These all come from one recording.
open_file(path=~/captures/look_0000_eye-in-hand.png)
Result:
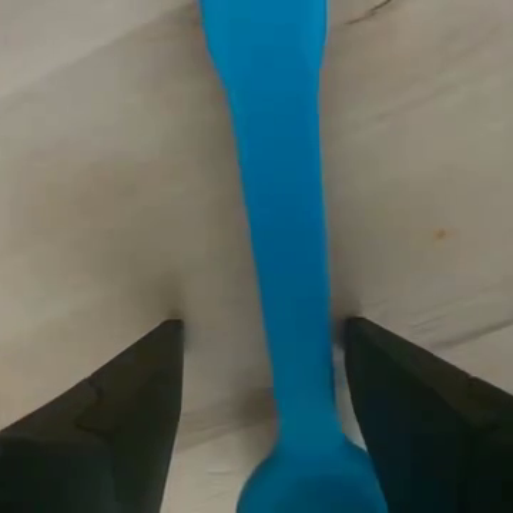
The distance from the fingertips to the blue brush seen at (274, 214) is 34 mm.
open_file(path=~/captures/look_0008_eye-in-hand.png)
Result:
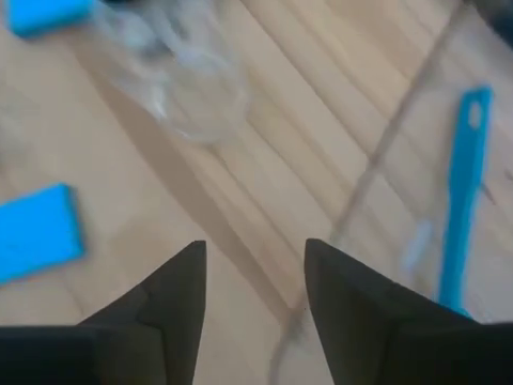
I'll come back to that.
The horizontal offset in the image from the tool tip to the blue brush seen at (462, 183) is 154 mm to the right.
